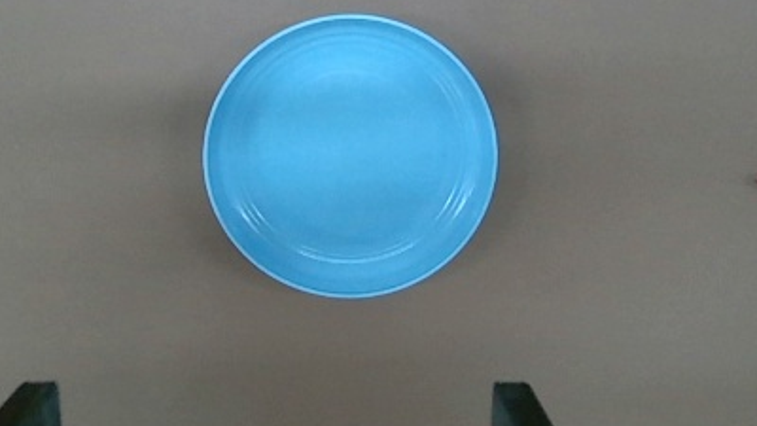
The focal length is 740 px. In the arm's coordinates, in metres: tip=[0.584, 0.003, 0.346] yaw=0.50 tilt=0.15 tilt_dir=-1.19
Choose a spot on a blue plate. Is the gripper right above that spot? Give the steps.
Blue plate: pixel (351, 154)
Spot straight below the gripper: (317, 89)
Offset right in the image: about 0.022 m
Offset up in the image: about -0.046 m
Image right, in the arm's axes = (cos(yaw), sin(yaw)) = (cos(0.50), sin(0.50)) = (0.878, 0.479)
Image up, in the arm's axes = (-sin(yaw), cos(yaw)) = (-0.479, 0.878)
Move = offset right * image right + offset up * image up = 0.022 * (0.878, 0.479) + (-0.046) * (-0.479, 0.878) = (0.041, -0.030) m
New position = tip + move = (0.584, 0.003) + (0.041, -0.030) = (0.625, -0.027) m
Length of the move = sqrt(0.041^2 + (-0.030)^2) = 0.051 m
Lined up (within 0.02 m)? 0.051 >= 0.02, so no
